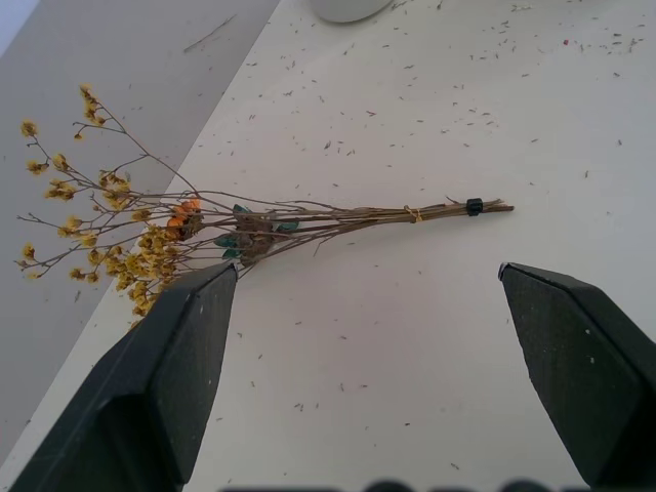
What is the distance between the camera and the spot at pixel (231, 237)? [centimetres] 29.0 cm
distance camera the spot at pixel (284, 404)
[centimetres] 25.5 cm
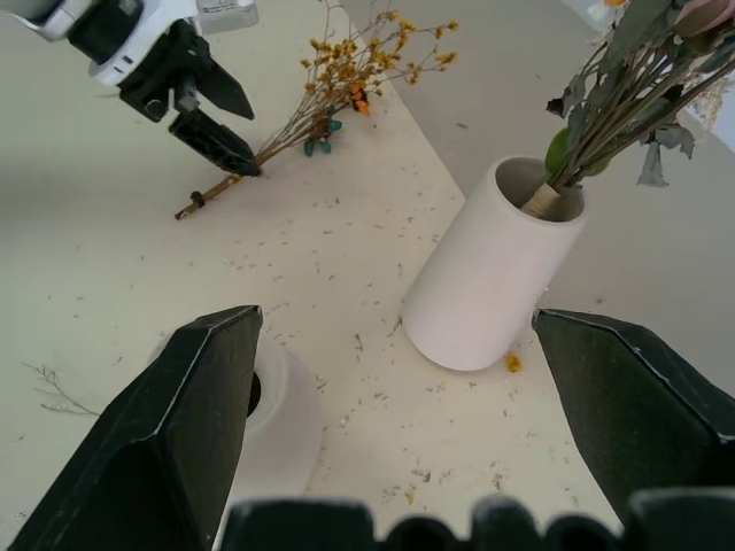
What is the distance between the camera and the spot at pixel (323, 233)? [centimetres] 38.6 cm
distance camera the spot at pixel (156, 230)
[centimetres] 35.7 cm
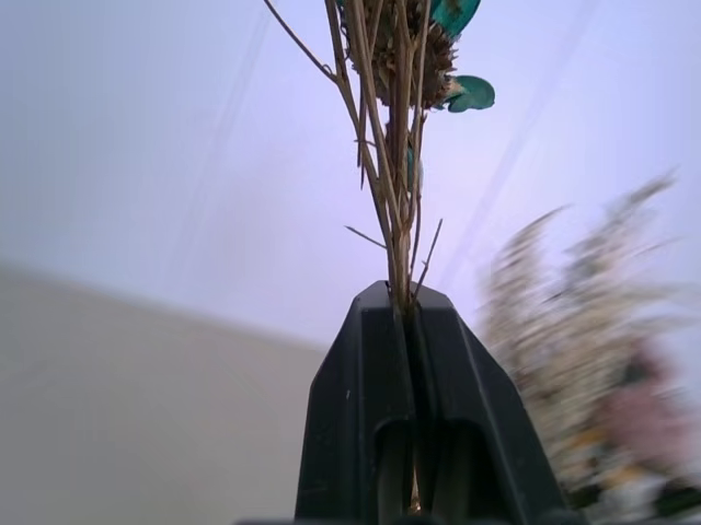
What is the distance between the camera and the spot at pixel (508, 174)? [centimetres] 62.4 cm
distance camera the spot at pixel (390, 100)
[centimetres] 9.2 cm
